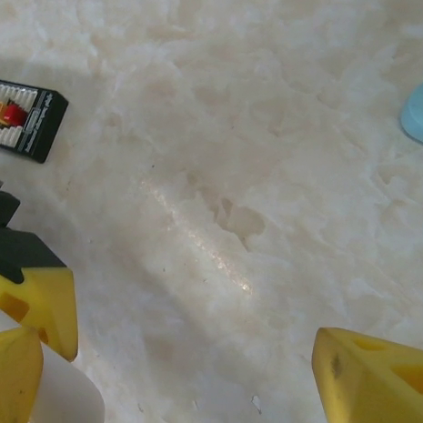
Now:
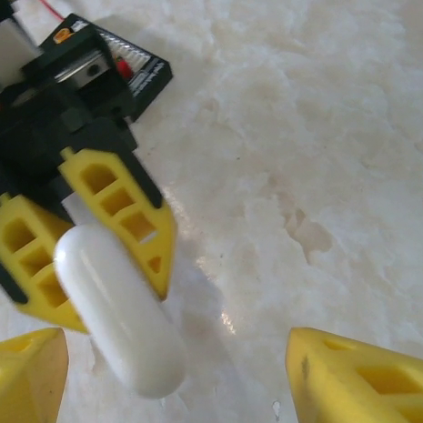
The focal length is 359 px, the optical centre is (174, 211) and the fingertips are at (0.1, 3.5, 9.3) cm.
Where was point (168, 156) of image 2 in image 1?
[86, 185]
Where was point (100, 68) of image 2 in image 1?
out of view
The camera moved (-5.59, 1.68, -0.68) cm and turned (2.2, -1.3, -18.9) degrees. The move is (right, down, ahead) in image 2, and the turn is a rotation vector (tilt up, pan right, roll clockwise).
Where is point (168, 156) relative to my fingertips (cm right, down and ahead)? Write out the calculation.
Match in image 1: (86, 185)
Lens distortion: small
Corrected for the turn = (86, 185) rotated by (-2.2, 1.3, 18.9) degrees = (106, 173)
Parallax in x = 106 - 168 = -62 px
Pixels from centre = 106 - 174 = -68 px
Depth = (focal length · move right - pixels from centre · move ahead) / parallax = (359 · (-5.59) - (-68) · (-0.68)) / (-62) = (-2006.81 - 46.24) / (-62) = -2053.05 / (-62) = 33.1 cm
Right of the camera = (x - centre x) · depth / focal length = (168 - 174) · 33.1 / 359 = -0.6 cm
Down from the camera = (y - centre y) · depth / focal length = (156 - 211) · 33.1 / 359 = -5.1 cm
From the fingertips = (right, down, depth) - fingertips = (-0.6, -5.1, 33.1) - (0.1, 3.5, 9.3) = (-0.7, -8.6, 23.8) cm
Between the fingers? no
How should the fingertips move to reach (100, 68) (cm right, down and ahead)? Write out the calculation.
Match in image 1: out of view, so can't triangulate
Estimated depth ≈ 14.5 cm
Right of the camera = (x - centre x) · depth / focal length = (100 - 174) · 14.5 / 359 = -3.0 cm
Down from the camera = (y - centre y) · depth / focal length = (68 - 211) · 14.5 / 359 = -5.8 cm
From the fingertips = (right, down, depth) - fingertips = (-3.0, -5.8, 14.5) - (0.1, 3.5, 9.3) = (-3.1, -9.3, 5.2) cm
Between the fingers? no
